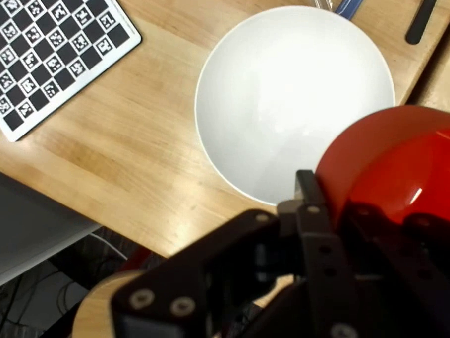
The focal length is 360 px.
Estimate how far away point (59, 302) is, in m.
1.307
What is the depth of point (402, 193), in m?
0.193
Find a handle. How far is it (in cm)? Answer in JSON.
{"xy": [420, 22], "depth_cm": 37.0}
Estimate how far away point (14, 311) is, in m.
1.326
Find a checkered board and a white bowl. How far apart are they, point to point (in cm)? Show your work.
Checkered board: at (34, 35), depth ≈ 40.7 cm
White bowl: at (294, 79), depth ≈ 37.6 cm
Gap across the image ≈ 29.3 cm
Depth gap = 40.7 - 37.6 = 3.1 cm
Distance = √(gap across the image² + depth gap²) = √(29.3² + 3.1²) = 29.5 cm
